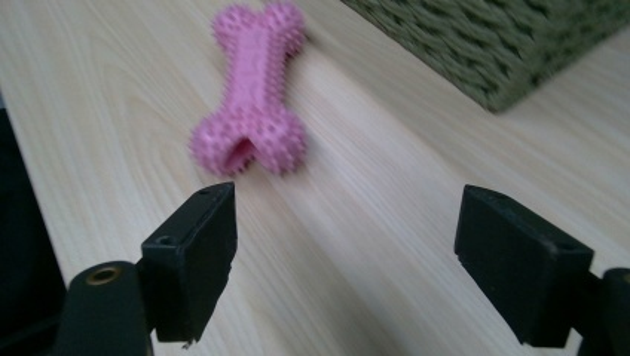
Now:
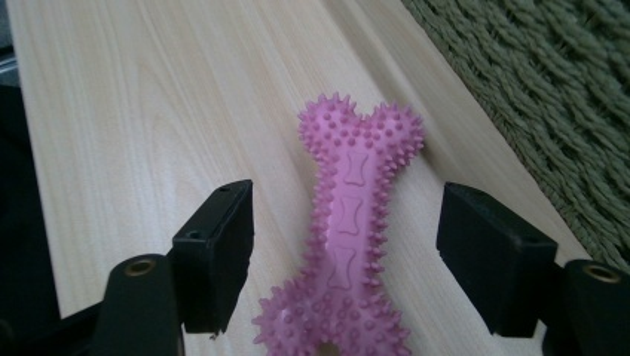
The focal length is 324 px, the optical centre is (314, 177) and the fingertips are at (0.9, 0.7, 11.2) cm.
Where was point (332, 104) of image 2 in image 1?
[231, 7]
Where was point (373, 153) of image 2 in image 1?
[267, 30]
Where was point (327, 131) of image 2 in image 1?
[230, 23]
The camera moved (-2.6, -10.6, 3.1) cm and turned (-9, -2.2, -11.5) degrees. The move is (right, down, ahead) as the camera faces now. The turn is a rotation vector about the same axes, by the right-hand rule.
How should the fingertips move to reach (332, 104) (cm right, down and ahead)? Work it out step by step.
Match in image 1: (231, 7)
Lens distortion: small
Corrected for the turn = (231, 7) rotated by (9, 2.2, 11.5) degrees = (280, -76)
Disparity in y = -76 - 104 = -180 px
Pixels from centre = -76 - 177 = -253 px
Depth = (focal length * move down - pixels from centre * move ahead) / disparity = (324 * (-10.6) - (-253) * 3.1) / (-180) = (-3434.4 - (-784.3)) / (-180) = -2650.1 / (-180) = 14.7 cm
Right of the camera = (x - centre x) * depth / focal length = (332 - 314) * 14.7 / 324 = 0.8 cm
Down from the camera = (y - centre y) * depth / focal length = (104 - 177) * 14.7 / 324 = -3.3 cm
From the fingertips = (right, down, depth) - fingertips = (0.8, -3.3, 14.7) - (0.9, 0.7, 11.2) = (-0.1, -4.0, 3.5) cm
If I closed now, would that point be between the fingertips? no
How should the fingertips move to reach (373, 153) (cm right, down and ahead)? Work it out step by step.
Match in image 1: (267, 30)
Lens distortion: small
Corrected for the turn = (267, 30) rotated by (9, 2.2, 11.5) degrees = (314, -42)
Disparity in y = -42 - 153 = -195 px
Pixels from centre = -42 - 177 = -219 px
Depth = (focal length * move down - pixels from centre * move ahead) / disparity = (324 * (-10.6) - (-219) * 3.1) / (-195) = (-3434.4 - (-678.9)) / (-195) = -2755.5 / (-195) = 14.1 cm
Right of the camera = (x - centre x) * depth / focal length = (373 - 314) * 14.1 / 324 = 2.6 cm
Down from the camera = (y - centre y) * depth / focal length = (153 - 177) * 14.1 / 324 = -1.0 cm
From the fingertips = (right, down, depth) - fingertips = (2.6, -1.0, 14.1) - (0.9, 0.7, 11.2) = (1.7, -1.7, 2.9) cm
If I closed now, would that point be between the fingertips? no
